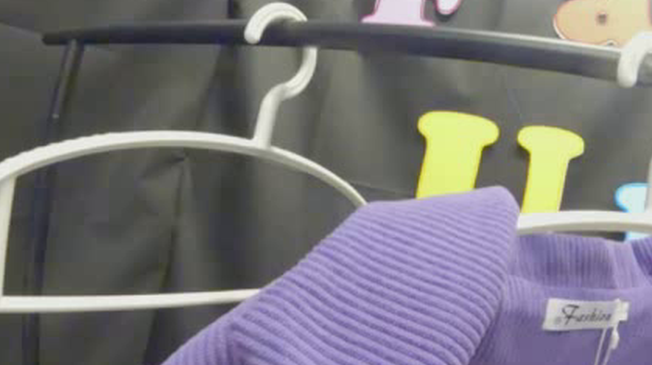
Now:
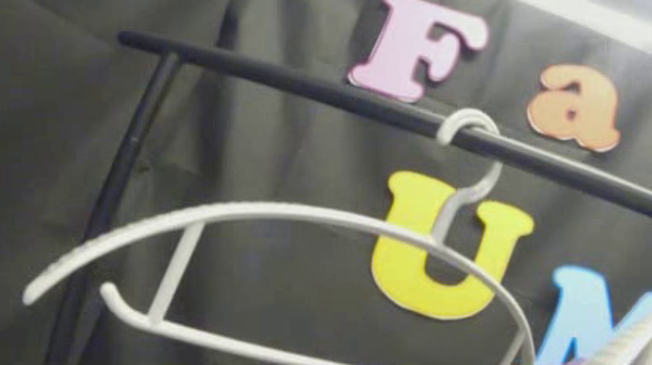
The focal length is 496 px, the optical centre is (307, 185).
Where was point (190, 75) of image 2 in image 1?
[204, 60]
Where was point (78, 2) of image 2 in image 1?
[71, 20]
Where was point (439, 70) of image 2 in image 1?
[448, 3]
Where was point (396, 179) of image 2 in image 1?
[425, 121]
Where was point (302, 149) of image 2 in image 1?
[324, 110]
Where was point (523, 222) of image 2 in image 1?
[572, 143]
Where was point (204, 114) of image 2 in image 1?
[225, 94]
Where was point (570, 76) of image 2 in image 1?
out of view
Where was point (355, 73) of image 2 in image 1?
[366, 25]
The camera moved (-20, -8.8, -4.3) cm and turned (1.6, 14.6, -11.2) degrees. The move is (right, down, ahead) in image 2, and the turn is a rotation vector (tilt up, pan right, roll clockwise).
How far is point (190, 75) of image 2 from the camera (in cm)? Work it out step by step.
In image 1: (204, 60)
Lens distortion: too large to triangulate
Depth by eye ≈ 118.4 cm
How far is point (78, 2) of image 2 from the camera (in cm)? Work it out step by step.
In image 1: (71, 20)
Lens distortion: too large to triangulate
Depth by eye ≈ 85.3 cm
